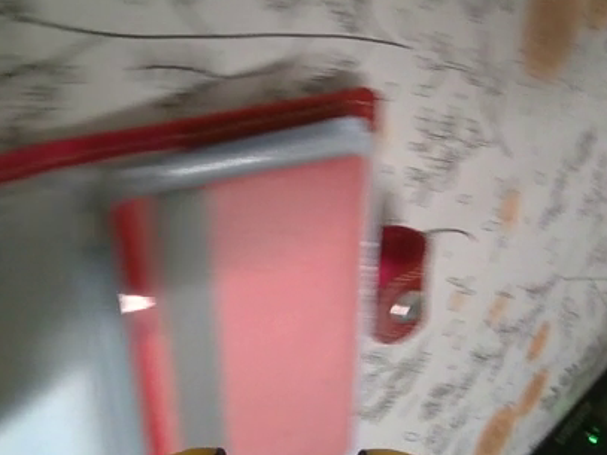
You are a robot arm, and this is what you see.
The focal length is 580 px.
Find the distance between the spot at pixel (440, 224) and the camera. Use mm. It's roughly 196 mm from the lens.
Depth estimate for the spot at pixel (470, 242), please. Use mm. The depth is 215 mm.
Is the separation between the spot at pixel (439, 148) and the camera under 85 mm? No
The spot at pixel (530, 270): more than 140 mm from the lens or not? Yes
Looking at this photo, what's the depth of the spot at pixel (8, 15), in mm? About 88 mm from the camera.
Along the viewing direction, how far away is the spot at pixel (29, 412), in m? 0.097 m from the camera.
